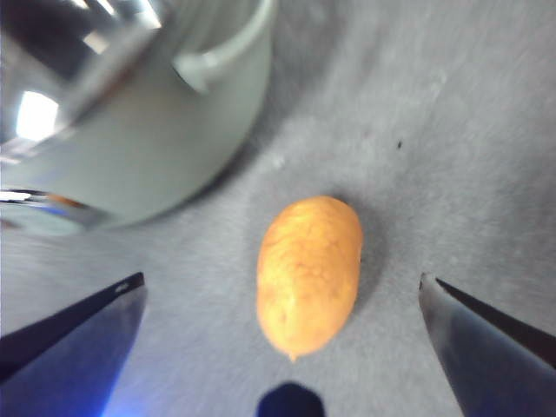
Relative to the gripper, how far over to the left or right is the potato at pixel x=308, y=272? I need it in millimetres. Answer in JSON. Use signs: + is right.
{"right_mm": 12}

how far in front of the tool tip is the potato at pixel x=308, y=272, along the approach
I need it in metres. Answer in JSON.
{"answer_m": 0.06}

